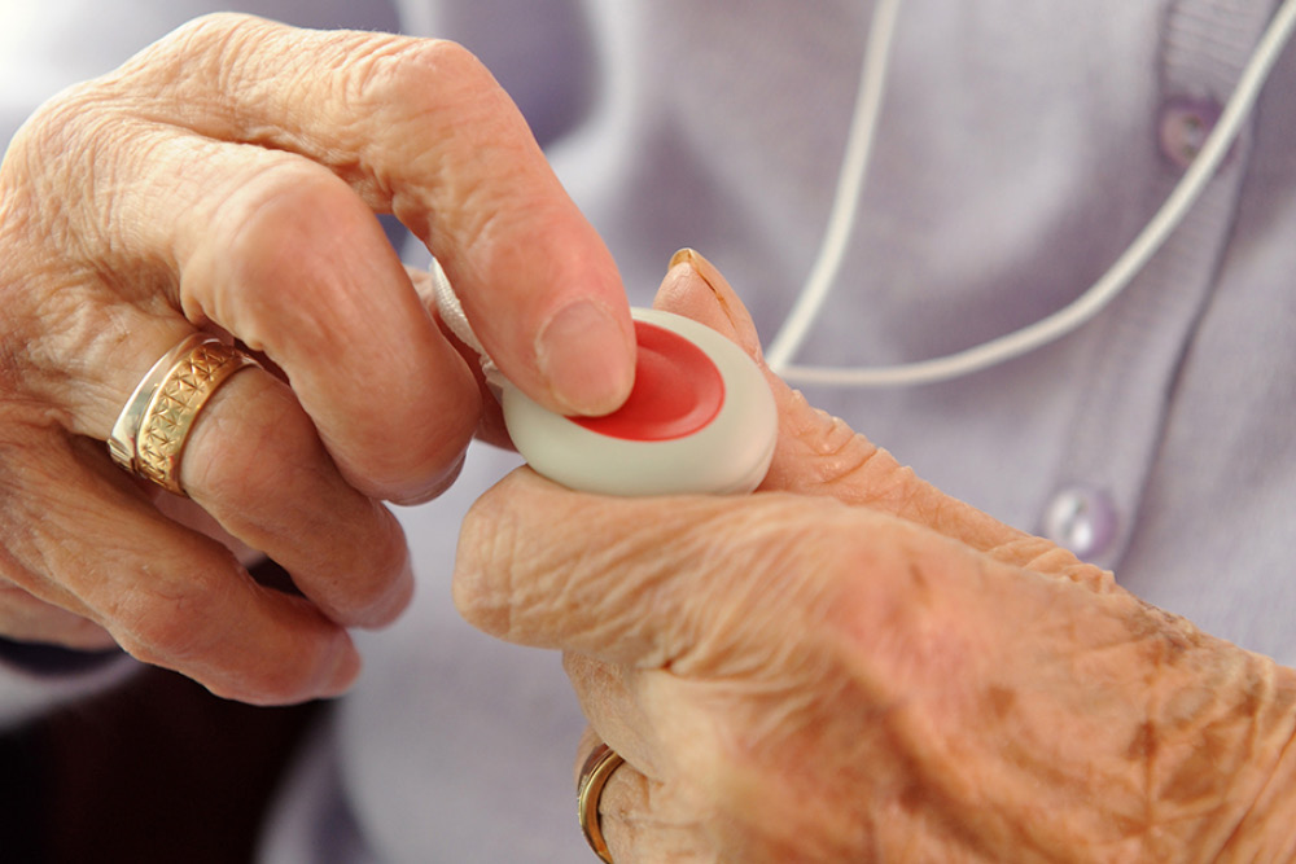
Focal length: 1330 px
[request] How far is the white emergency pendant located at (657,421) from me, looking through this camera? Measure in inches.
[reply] 7 inches.
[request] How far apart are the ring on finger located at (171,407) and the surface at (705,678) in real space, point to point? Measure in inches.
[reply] 3 inches.
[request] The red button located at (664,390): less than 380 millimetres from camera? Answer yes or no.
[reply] Yes.
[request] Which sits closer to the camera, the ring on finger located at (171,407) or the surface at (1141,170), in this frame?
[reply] The ring on finger located at (171,407).
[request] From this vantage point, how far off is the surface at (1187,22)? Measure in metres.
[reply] 0.24 metres.
